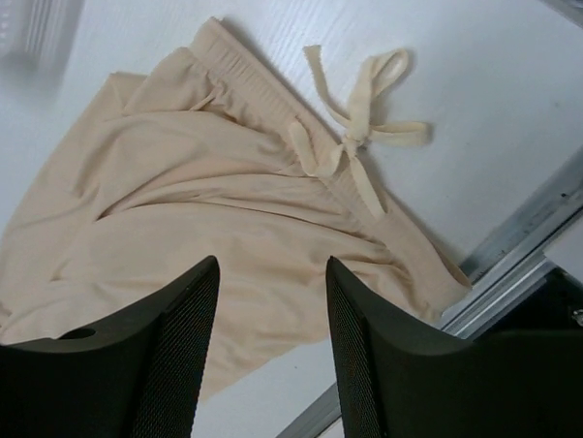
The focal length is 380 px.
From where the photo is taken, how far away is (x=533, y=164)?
27.4 centimetres

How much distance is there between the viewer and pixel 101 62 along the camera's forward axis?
0.356 m

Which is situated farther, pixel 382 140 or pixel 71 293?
pixel 71 293

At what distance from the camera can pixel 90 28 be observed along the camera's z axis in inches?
13.69

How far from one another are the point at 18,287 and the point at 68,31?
0.356m

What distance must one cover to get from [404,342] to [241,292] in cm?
34.0

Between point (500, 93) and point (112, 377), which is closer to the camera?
point (112, 377)

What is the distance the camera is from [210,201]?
0.370 metres

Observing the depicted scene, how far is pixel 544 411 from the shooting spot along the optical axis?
0.097 feet

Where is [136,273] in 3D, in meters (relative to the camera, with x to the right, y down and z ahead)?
(-0.179, 0.063, 0.433)

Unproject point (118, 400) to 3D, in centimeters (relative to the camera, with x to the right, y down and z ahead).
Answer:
(-2.8, 3.0, 6.1)

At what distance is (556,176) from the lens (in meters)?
0.273

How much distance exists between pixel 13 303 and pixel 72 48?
38.0cm

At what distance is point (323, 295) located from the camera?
36.8 cm

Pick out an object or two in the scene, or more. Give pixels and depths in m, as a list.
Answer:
- drawstring bow (359,128): 0.303 m

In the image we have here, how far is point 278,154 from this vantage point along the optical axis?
0.331 metres

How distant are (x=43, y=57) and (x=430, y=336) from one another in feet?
1.474

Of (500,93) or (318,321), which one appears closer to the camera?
(500,93)
